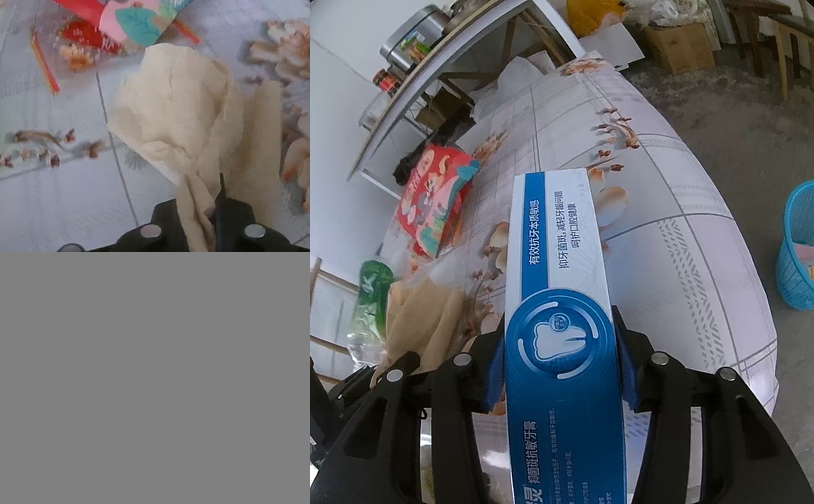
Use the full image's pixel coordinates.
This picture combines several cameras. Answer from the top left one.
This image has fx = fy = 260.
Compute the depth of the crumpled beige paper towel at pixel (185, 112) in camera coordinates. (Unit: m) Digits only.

0.128

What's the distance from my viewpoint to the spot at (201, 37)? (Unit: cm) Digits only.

23.3

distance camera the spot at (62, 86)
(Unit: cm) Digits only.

20.2

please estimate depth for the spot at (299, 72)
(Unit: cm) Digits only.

20.2

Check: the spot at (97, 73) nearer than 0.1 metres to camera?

no

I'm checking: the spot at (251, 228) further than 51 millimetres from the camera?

yes

